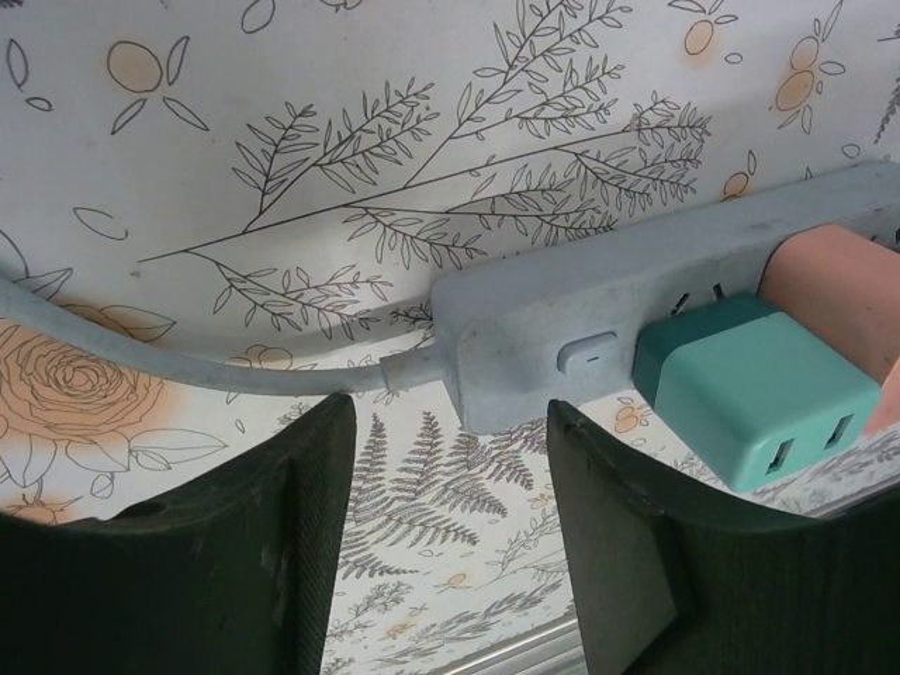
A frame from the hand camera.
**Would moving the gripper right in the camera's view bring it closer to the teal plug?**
yes

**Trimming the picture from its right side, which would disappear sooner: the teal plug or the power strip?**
the teal plug

